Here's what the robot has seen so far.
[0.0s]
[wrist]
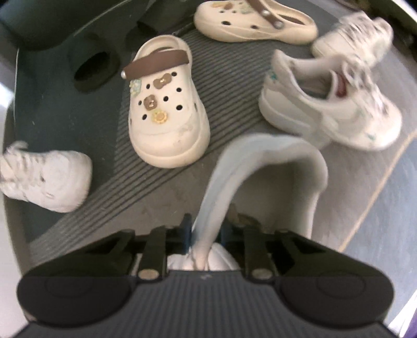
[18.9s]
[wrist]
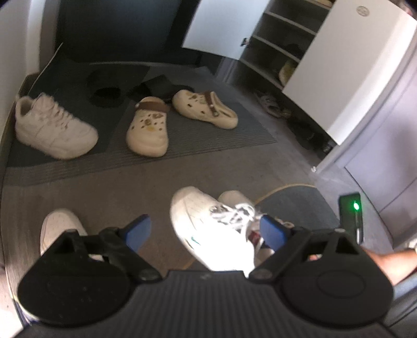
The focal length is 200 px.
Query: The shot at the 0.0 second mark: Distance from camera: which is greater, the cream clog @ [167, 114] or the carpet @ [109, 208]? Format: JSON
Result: {"answer": "carpet"}
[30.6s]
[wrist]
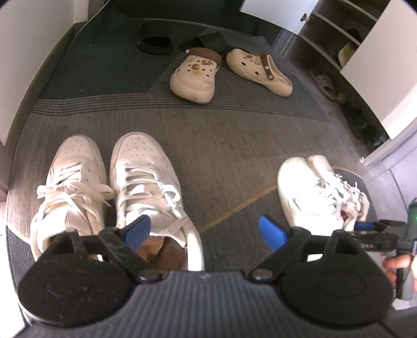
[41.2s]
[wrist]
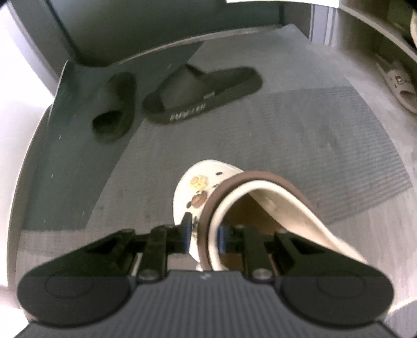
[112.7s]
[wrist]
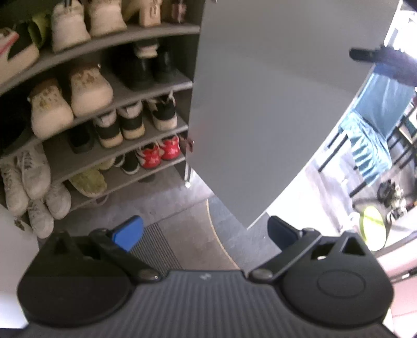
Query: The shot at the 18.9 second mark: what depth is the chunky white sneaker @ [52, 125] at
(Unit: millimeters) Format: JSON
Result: {"answer_mm": 330}
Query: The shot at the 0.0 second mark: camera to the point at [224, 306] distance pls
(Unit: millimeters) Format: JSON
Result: {"answer_mm": 47}
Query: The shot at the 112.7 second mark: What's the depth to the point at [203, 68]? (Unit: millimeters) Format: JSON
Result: {"answer_mm": 468}
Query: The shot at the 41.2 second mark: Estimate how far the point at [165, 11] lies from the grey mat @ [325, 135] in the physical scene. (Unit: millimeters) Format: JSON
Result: {"answer_mm": 629}
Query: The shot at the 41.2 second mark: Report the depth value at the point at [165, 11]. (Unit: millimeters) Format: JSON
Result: {"answer_mm": 474}
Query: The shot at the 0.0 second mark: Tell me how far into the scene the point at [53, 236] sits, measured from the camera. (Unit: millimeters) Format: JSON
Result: {"answer_mm": 269}
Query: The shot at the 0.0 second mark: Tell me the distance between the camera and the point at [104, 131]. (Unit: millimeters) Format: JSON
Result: {"answer_mm": 300}
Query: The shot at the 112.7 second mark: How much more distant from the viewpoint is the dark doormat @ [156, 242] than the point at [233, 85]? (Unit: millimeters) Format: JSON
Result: {"answer_mm": 319}
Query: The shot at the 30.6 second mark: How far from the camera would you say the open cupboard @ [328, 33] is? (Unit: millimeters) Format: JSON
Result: {"answer_mm": 737}
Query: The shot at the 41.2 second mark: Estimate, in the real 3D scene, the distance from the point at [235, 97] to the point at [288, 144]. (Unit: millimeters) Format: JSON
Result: {"answer_mm": 152}
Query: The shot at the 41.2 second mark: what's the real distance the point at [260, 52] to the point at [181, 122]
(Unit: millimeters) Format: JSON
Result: {"answer_mm": 331}
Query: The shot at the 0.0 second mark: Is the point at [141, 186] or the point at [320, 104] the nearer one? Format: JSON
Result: {"answer": "point at [320, 104]"}
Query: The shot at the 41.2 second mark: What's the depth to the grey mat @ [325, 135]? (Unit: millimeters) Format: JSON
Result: {"answer_mm": 324}
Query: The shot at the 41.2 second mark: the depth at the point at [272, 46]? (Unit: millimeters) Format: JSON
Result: {"answer_mm": 485}
